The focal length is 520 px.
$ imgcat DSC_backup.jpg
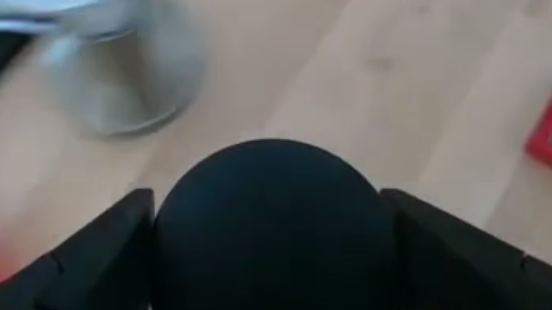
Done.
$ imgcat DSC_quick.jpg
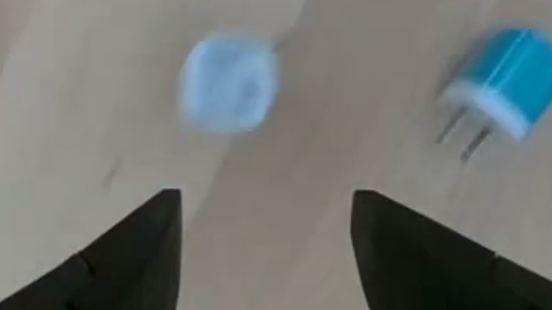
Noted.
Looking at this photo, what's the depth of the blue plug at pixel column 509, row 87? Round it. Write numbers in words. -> eight inches
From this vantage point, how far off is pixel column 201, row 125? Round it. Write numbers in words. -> eight inches
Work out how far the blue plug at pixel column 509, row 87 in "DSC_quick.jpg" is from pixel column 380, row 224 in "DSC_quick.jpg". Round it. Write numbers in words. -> five inches
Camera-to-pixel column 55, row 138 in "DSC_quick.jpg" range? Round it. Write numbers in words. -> eight inches
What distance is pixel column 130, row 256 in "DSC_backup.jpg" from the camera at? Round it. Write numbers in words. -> three inches
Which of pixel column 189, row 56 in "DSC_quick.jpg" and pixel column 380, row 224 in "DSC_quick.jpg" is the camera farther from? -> pixel column 189, row 56 in "DSC_quick.jpg"
